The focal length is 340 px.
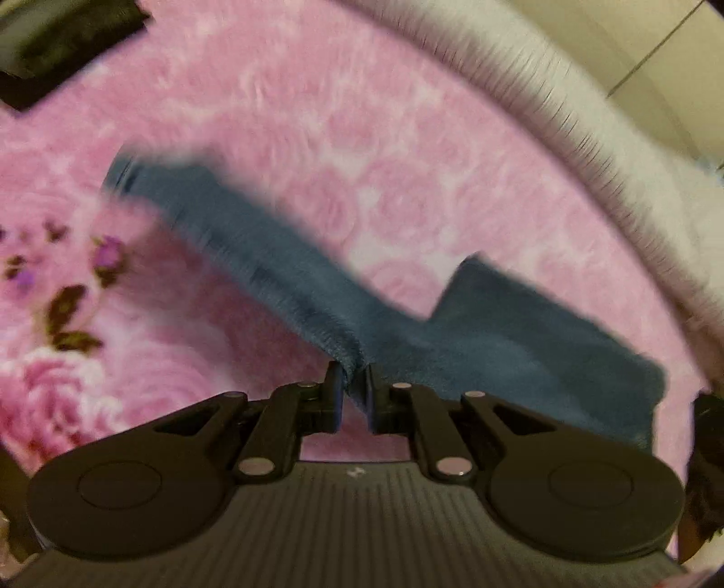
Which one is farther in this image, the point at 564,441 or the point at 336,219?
the point at 336,219

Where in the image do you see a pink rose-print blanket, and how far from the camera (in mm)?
[407, 149], 418 mm

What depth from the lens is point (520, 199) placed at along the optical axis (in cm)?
46.8

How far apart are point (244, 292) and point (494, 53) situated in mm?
599

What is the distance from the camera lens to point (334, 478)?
0.196ft

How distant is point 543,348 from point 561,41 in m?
1.810

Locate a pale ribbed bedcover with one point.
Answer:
(602, 149)

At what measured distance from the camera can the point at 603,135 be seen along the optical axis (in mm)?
498

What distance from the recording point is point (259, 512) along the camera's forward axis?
0.049 meters

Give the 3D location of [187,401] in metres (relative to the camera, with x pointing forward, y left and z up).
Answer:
(0.226, 0.127, -0.086)

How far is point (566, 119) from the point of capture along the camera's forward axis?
0.489 metres

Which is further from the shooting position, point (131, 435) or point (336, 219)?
point (336, 219)

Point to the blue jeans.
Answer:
(521, 344)

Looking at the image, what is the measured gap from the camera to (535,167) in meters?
0.520

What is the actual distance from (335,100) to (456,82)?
287 millimetres

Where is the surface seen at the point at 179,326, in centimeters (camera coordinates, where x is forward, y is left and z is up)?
(24.4, 14.0, -3.0)

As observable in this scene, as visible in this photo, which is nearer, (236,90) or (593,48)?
(236,90)

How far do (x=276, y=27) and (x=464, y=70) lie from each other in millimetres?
357

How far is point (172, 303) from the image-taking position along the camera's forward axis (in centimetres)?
24.8

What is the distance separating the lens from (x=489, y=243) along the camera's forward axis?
409 millimetres
